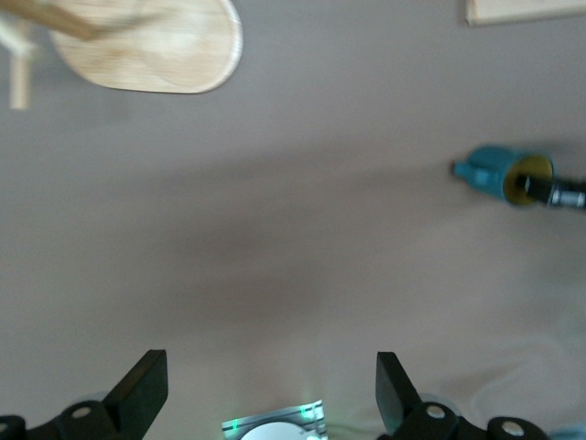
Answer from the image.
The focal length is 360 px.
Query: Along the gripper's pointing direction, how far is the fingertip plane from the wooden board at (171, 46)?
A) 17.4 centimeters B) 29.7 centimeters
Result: B
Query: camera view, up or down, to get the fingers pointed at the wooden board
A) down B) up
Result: B
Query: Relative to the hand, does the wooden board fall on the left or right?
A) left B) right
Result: A
